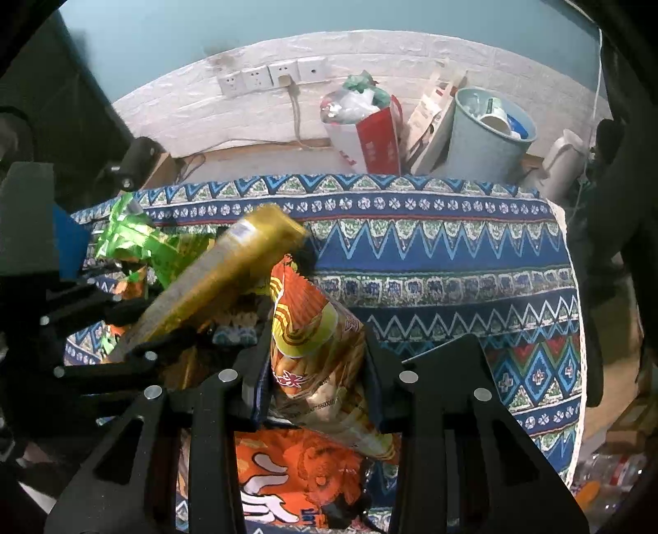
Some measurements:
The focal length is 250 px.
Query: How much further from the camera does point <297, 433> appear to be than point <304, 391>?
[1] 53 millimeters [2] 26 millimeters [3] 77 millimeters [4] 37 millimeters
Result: 3
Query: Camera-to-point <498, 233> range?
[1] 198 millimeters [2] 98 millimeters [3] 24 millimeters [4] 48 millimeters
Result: 1
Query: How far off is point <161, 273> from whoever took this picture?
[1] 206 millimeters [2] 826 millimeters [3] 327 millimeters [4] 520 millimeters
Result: 1
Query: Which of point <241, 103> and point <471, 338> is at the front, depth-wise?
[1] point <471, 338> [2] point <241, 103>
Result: 1
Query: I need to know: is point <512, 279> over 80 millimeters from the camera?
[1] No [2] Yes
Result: 2
